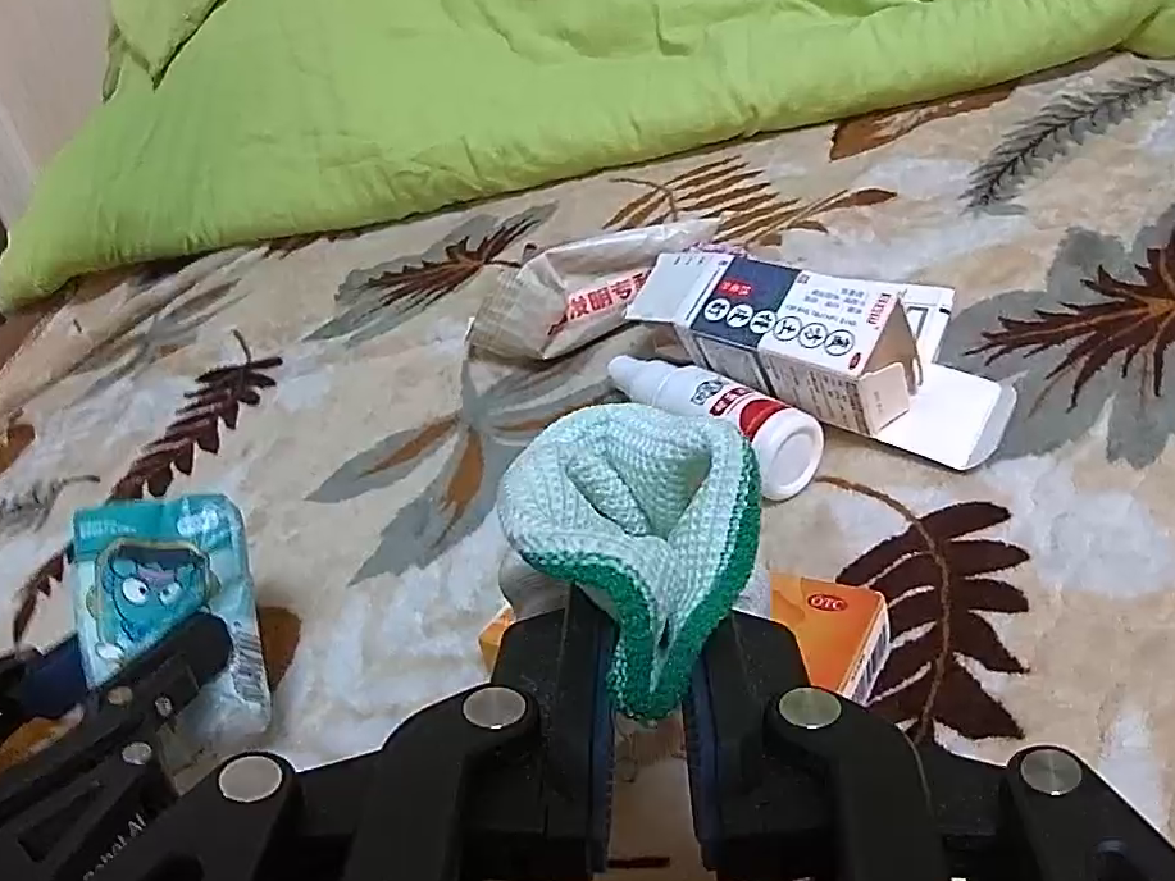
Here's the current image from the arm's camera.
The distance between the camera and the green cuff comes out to 110 millimetres.
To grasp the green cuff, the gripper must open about 29 millimetres.
